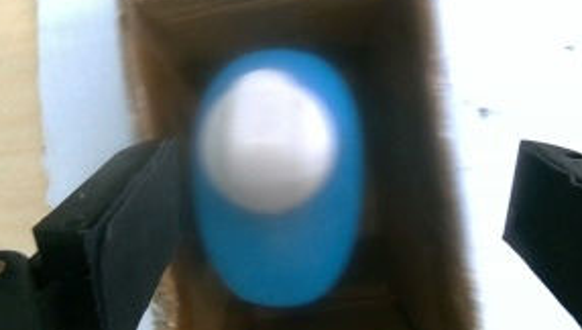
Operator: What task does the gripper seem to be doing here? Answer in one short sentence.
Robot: It seems to be either reaching into a box to pick up an item or having just placed one there.
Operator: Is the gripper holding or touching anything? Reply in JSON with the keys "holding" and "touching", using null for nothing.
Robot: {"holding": null, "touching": null}
Operator: Tell me by how much the point at x=15, y=149 is farther from the camera than the white round cap seen at x=277, y=174.
Robot: Approx. 8.7 in
Operator: The point at x=13, y=168 and the white round cap seen at x=277, y=174: distance?
Robot: Approx. 11.8 in
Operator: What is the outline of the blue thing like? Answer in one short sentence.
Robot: It is a long oval with rounded ends.
